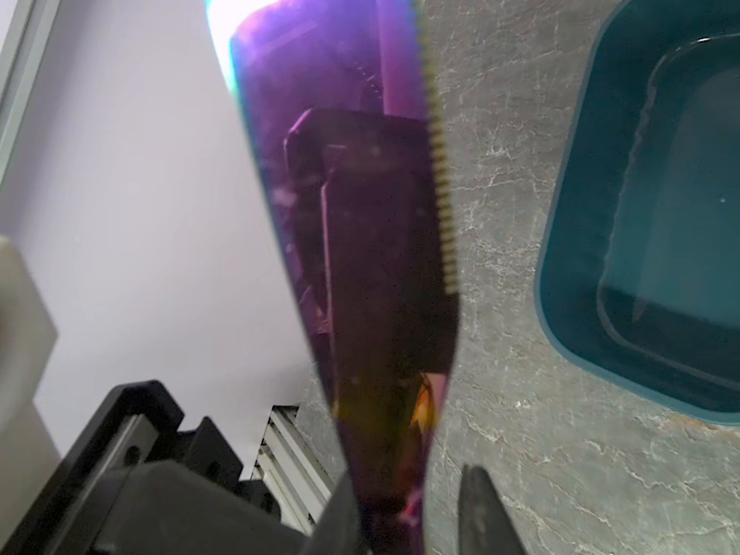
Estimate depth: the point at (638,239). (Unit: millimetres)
347 mm.
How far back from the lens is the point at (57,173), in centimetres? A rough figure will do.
It's 53 cm away.
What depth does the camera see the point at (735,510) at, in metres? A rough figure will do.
It's roughly 0.29 m from the lens.
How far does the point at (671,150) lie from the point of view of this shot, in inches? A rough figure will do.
Depth: 13 in.
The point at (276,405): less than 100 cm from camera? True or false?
True
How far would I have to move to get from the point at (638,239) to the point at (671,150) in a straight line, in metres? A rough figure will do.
Looks like 0.06 m.
